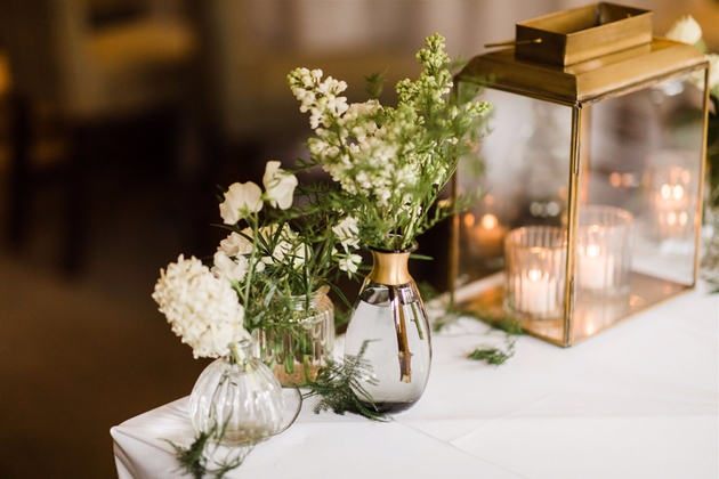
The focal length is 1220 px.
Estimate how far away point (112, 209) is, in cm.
137.0
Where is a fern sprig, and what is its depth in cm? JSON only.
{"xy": [345, 388], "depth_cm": 99.8}
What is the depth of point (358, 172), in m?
0.90
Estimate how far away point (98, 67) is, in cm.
130.8
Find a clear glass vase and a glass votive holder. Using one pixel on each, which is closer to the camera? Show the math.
Clear glass vase: pixel (392, 333), depth ≈ 96.9 cm
Glass votive holder: pixel (535, 273), depth ≈ 118.1 cm
Comparison: 96.9 < 118.1
Closer: clear glass vase
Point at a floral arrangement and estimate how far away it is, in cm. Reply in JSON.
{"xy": [390, 148], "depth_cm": 90.0}
